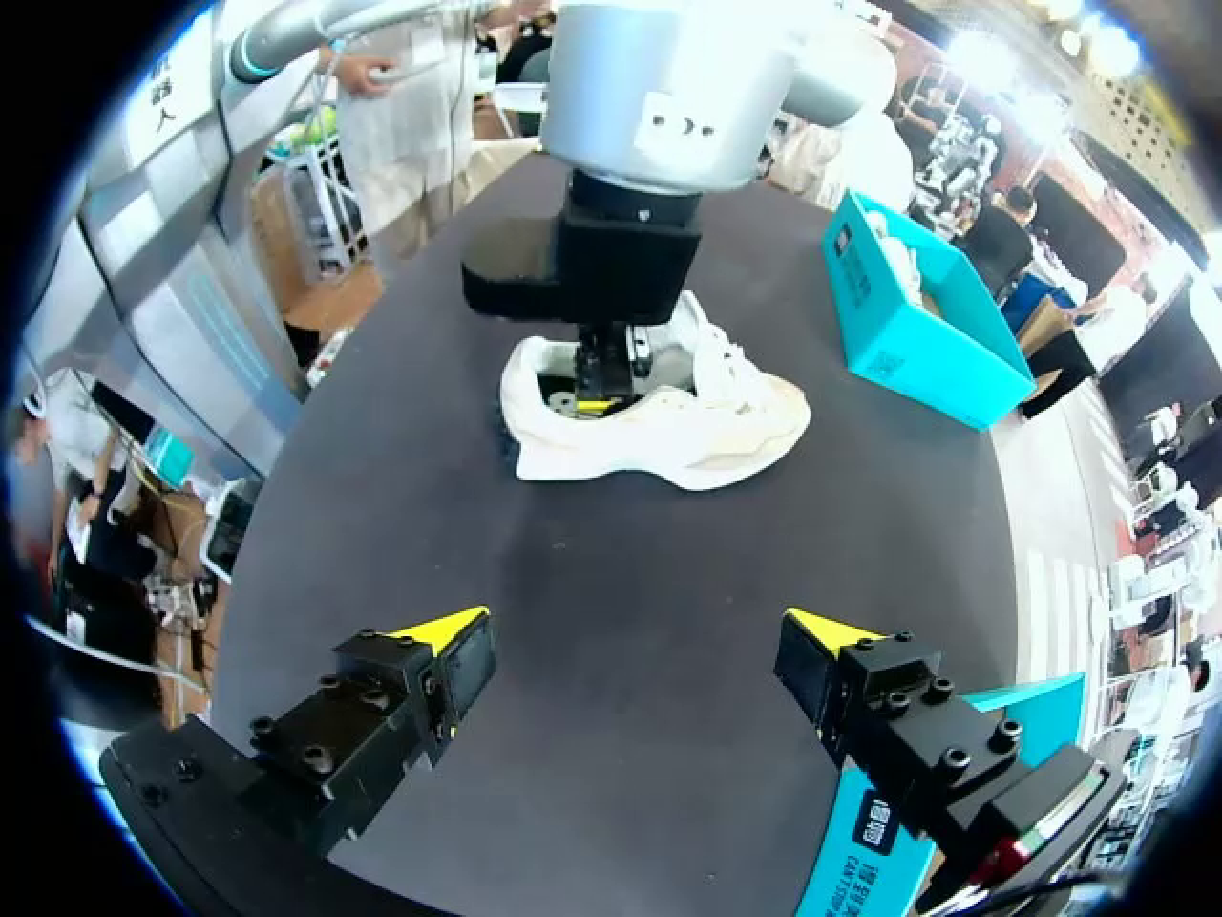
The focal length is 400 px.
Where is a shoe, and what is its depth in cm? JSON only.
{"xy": [715, 419], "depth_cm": 30.9}
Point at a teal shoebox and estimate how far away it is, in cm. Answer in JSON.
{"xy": [961, 363], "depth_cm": 39.2}
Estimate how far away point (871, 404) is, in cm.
46.0
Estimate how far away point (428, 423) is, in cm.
36.2
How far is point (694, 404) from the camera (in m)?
0.290
